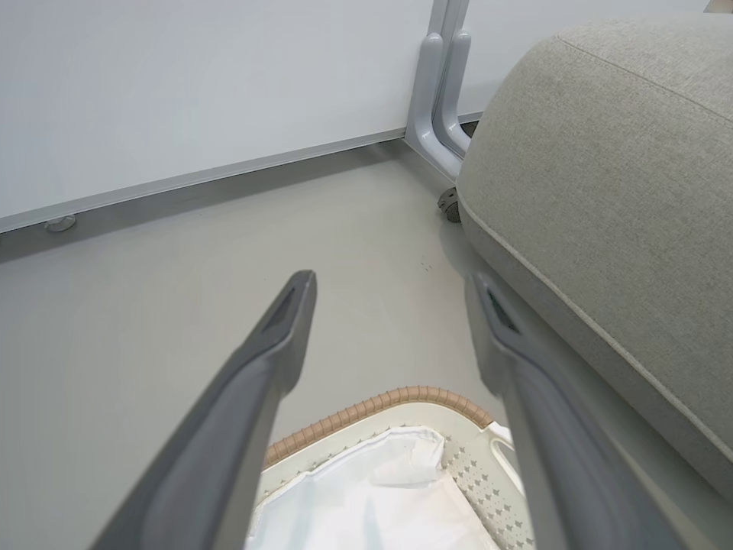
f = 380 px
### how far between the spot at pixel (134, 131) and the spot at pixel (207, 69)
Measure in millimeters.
113 millimeters

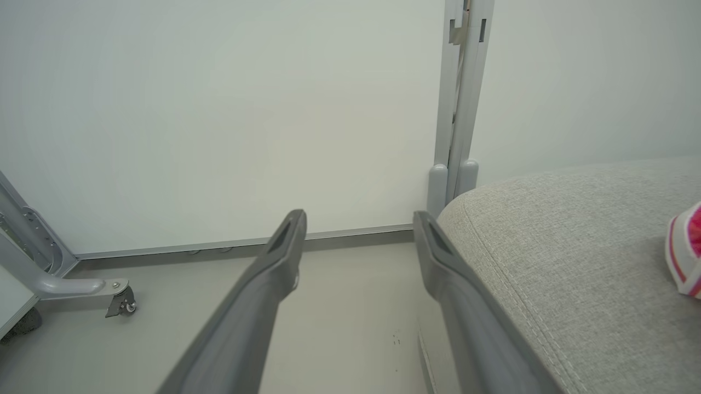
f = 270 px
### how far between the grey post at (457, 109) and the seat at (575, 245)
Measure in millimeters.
375 millimeters

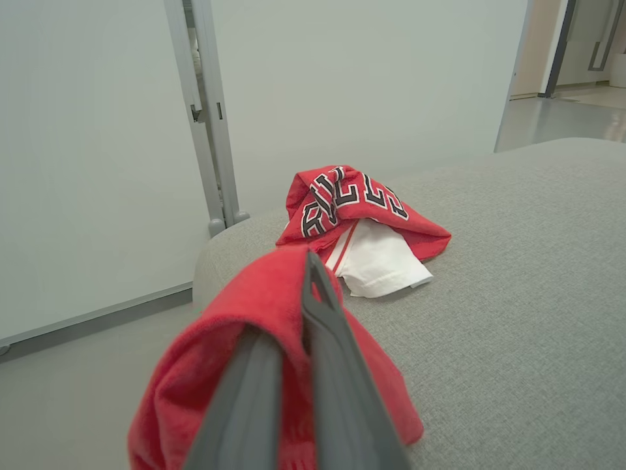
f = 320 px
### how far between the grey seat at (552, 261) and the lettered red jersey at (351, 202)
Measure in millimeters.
242 millimeters

